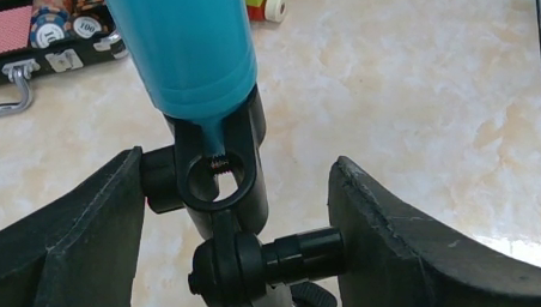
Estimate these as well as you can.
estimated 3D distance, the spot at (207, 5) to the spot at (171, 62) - 17 millimetres
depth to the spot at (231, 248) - 121 millimetres
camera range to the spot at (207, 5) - 113 millimetres
